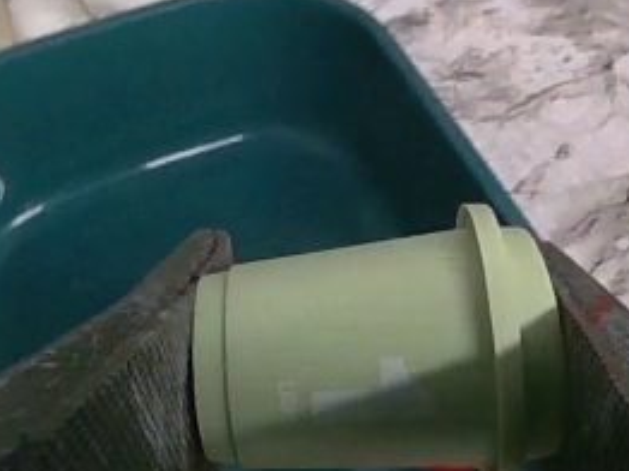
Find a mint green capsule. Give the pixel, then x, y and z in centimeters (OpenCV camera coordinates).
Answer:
(378, 347), at (0.8, 1.3, 11.3)

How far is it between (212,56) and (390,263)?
0.219 meters

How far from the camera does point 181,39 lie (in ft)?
1.032

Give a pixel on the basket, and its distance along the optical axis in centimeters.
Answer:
(109, 191), 33.7 centimeters

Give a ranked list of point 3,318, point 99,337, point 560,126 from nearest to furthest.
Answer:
point 99,337, point 3,318, point 560,126

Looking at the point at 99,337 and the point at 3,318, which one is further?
the point at 3,318

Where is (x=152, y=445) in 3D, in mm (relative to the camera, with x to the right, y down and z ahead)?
(-16, 20, 96)

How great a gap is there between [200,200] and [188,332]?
0.727ft

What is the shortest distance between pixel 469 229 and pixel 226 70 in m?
0.221

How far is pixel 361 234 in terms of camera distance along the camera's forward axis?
0.321 m

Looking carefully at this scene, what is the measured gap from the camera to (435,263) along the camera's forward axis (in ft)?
0.383

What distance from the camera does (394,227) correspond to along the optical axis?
31.7 centimetres

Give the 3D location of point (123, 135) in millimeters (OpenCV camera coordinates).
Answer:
(-66, -35, 332)

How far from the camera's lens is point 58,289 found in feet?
1.040

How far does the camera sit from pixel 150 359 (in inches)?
3.89

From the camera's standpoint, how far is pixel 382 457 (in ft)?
0.382

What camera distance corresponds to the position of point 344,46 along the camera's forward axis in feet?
1.004

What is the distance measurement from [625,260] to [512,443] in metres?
0.219

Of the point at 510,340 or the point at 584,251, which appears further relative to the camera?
the point at 584,251
